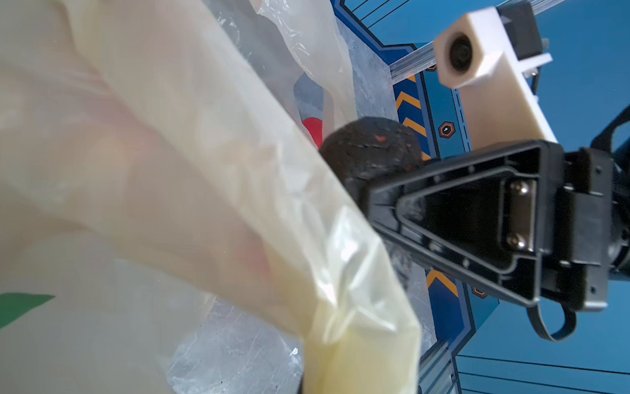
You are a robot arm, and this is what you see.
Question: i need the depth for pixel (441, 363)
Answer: 66.5 centimetres.

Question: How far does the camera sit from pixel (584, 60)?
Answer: 56.5 centimetres.

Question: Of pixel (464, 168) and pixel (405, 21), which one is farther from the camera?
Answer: Pixel (405, 21).

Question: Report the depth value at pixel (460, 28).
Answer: 14.2 centimetres.

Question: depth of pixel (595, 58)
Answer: 55.4 centimetres.

